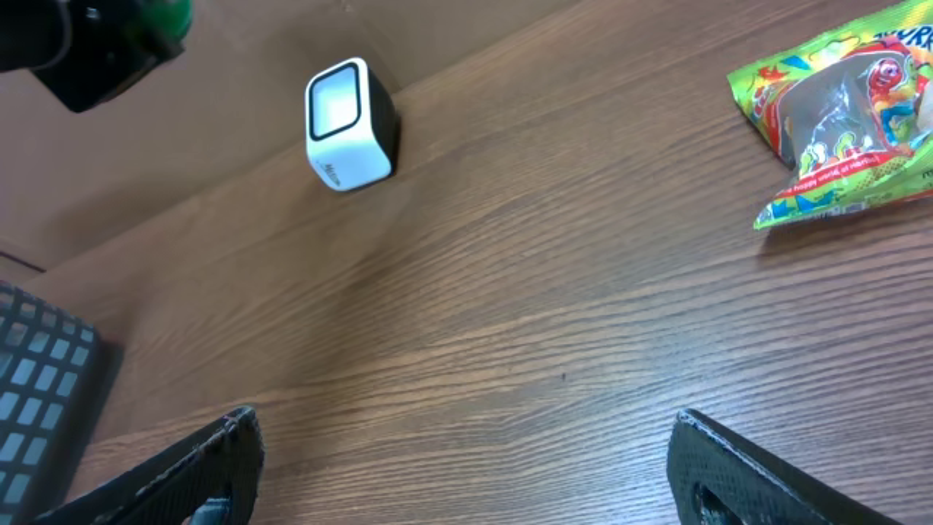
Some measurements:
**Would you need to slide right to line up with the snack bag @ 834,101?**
yes

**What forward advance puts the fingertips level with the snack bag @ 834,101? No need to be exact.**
About 22 cm, forward only.

